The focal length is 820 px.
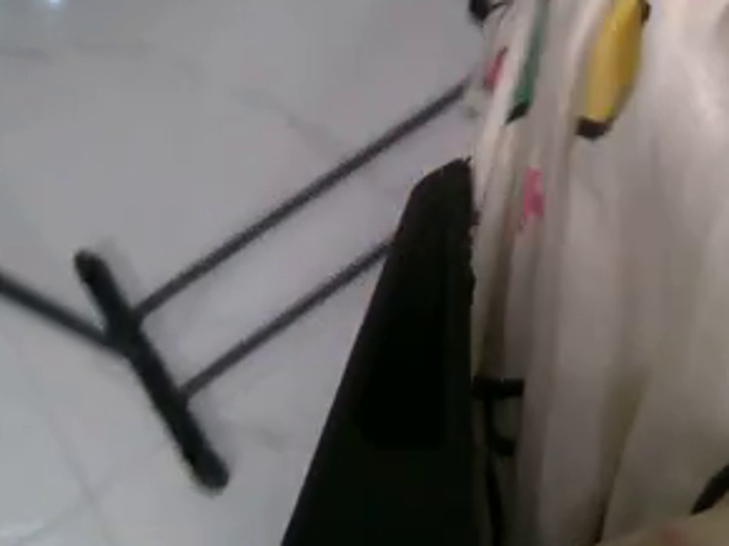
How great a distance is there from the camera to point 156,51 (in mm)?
1296

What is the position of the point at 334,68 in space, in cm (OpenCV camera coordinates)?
(-4.5, -31.8, 125.6)

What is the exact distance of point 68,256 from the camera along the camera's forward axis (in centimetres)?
120.3

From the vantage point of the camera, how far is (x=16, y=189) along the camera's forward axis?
124.5 cm

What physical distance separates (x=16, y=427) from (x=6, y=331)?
13.4 centimetres

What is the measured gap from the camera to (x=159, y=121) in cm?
125.9

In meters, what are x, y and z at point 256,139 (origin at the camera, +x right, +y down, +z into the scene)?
(-0.160, -0.202, 1.231)

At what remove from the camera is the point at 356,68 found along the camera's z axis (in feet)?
4.106

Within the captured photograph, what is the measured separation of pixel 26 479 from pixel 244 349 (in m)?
0.312

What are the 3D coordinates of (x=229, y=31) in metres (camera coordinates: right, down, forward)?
(-0.214, -0.386, 1.295)

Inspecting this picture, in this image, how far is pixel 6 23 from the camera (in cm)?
130.9

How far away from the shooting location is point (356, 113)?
1.227 meters

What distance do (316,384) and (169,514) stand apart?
239 millimetres

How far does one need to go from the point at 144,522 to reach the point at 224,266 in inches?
13.60

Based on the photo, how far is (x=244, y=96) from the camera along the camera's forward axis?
4.125 feet

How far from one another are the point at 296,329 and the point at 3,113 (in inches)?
23.08

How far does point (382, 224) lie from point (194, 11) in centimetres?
48.7

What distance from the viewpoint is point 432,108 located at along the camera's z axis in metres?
1.211
